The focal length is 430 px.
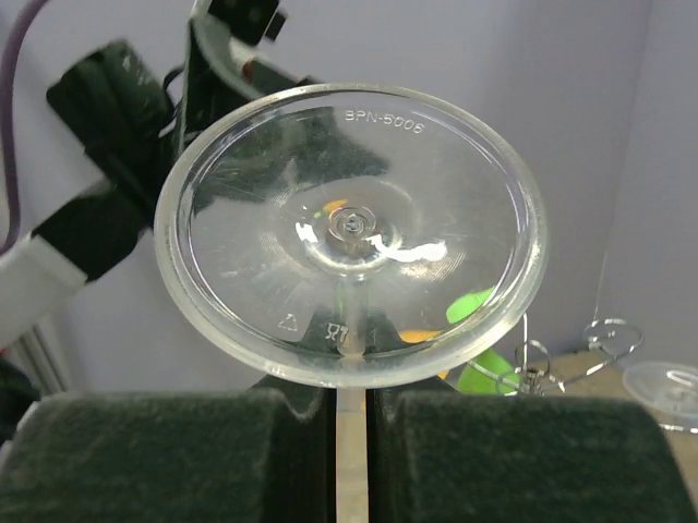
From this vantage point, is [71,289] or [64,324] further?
[64,324]

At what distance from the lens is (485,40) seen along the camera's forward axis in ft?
2.128

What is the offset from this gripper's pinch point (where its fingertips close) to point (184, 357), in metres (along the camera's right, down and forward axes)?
(-0.306, 0.147, 0.614)

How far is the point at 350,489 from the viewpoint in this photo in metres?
0.638

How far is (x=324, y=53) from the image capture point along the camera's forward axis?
0.626m

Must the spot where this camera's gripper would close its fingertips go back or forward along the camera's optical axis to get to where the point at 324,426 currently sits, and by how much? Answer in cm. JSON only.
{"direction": "back", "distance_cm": 10.1}

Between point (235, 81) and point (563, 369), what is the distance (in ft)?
2.731

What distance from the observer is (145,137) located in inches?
11.91

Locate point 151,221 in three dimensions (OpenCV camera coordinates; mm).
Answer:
(-156, -35, 325)

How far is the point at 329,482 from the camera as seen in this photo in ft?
0.222

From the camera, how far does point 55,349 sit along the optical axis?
0.710m

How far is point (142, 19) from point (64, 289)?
0.438 m

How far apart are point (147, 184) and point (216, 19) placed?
125 millimetres

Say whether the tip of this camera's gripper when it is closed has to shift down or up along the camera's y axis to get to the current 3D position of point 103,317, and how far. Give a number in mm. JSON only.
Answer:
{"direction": "down", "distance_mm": 68}

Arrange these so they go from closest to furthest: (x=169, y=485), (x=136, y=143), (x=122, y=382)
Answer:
(x=169, y=485) < (x=136, y=143) < (x=122, y=382)

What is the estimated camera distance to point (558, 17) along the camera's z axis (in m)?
0.650

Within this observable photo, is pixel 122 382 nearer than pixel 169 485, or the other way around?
pixel 169 485

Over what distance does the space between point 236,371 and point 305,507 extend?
784mm

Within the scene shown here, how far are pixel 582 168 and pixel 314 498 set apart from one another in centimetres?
83.5

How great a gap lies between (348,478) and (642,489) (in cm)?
70.0

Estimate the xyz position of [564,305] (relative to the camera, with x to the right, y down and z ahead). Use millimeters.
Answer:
(432, 80, 884)

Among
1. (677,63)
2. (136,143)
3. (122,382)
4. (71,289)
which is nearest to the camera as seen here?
(136,143)

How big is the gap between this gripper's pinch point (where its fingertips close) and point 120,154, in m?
0.245

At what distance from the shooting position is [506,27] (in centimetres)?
64.5

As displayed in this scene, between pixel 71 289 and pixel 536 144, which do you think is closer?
pixel 71 289

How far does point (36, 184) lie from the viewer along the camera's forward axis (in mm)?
646

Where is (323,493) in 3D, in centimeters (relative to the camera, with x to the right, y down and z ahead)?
(-0.5, 3.5, 6.6)
